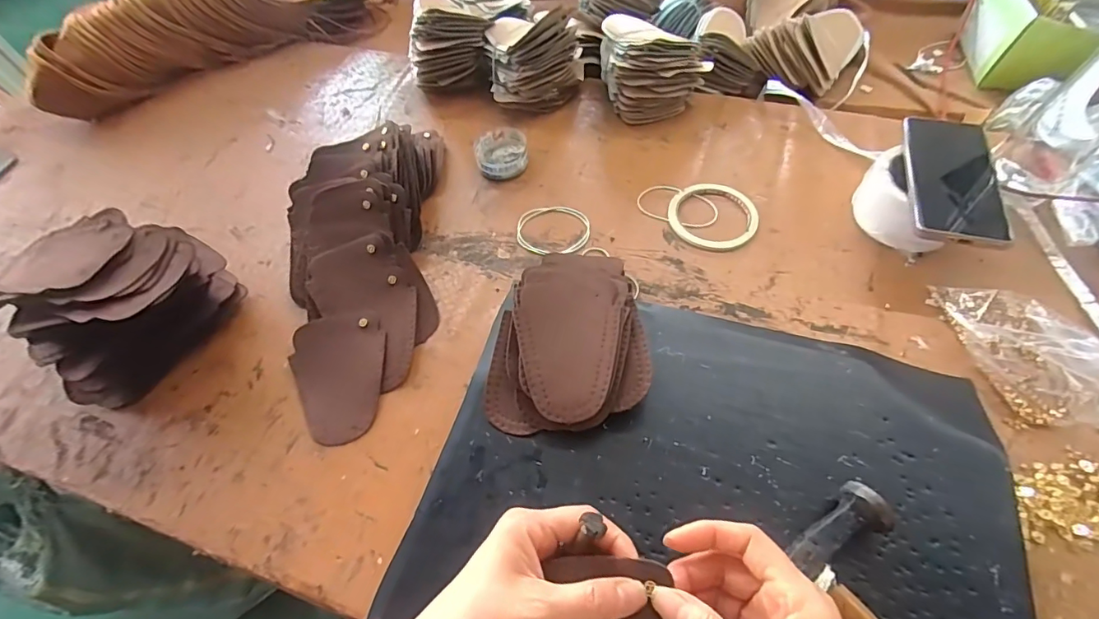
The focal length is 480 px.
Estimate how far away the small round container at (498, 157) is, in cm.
59.4
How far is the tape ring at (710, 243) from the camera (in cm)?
52.8
